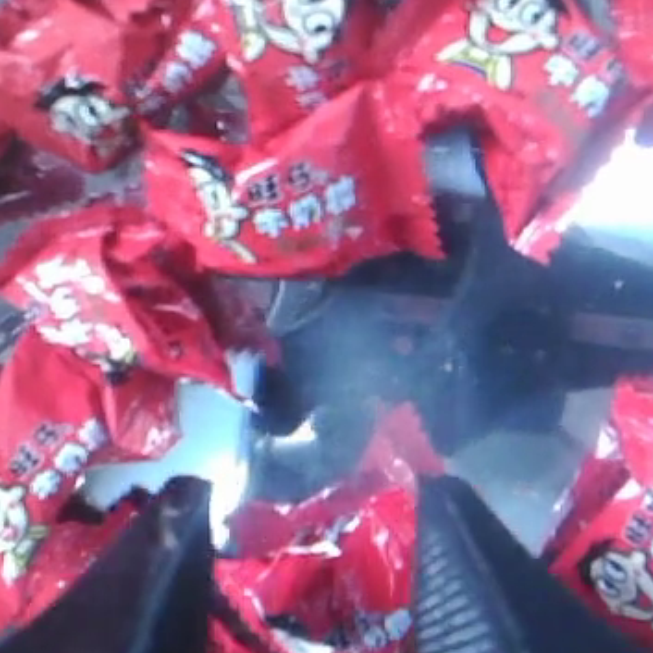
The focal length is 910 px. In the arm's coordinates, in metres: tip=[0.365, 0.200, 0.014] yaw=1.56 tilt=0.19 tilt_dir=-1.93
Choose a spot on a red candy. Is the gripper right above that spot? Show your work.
Red candy: at (322, 198)
Spot straight below the gripper: (348, 448)
Gap right in the image ≈ -0.001 m
Gap up in the image ≈ 0.044 m
Image right, in the arm's axes = (cos(yaw), sin(yaw)) = (cos(1.56), sin(1.56)) = (0.011, 1.000)
Image up, in the arm's axes = (-sin(yaw), cos(yaw)) = (-1.000, 0.011)
Move = gap right × image right + gap up × image up = -0.001 × (0.011, 1.000) + 0.044 × (-1.000, 0.011) = (-0.044, -0.001) m
New position = tip + move = (0.365, 0.200) + (-0.044, -0.001) = (0.321, 0.199) m
Distance to move = √((-0.044)² + (-0.001)²) = 0.044 m
Lined up (within 0.02 m)? 0.044 ≥ 0.02, so no
